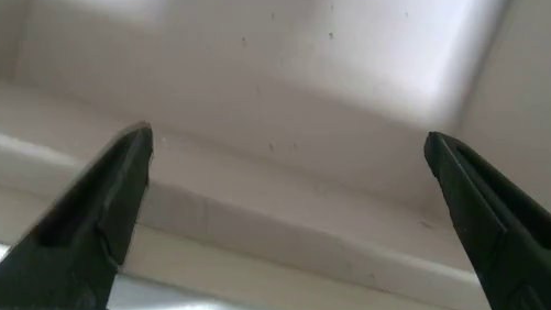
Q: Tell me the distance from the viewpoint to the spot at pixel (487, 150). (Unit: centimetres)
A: 23.9
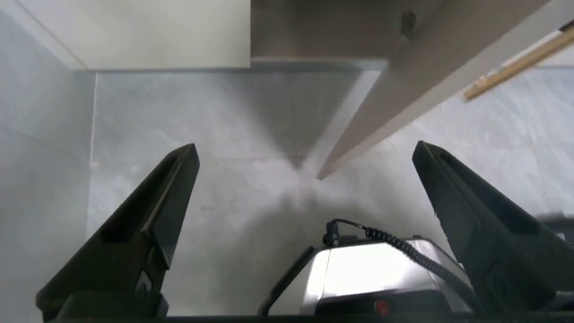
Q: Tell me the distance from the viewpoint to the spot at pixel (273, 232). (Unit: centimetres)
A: 79.0
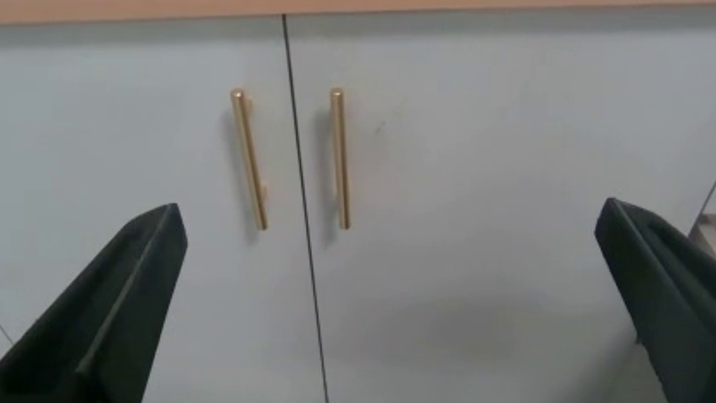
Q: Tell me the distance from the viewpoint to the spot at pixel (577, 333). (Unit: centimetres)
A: 67.8
